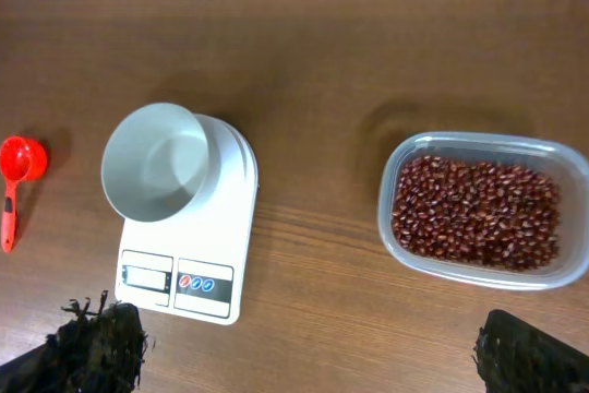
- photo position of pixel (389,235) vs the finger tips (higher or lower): higher
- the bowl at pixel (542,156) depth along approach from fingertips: 19.9 centimetres
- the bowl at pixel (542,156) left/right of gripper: right
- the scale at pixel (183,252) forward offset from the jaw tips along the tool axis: 25.3 centimetres
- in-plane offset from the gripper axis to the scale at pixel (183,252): left 14.6 centimetres, down 14.6 centimetres
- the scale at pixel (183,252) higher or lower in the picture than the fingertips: higher
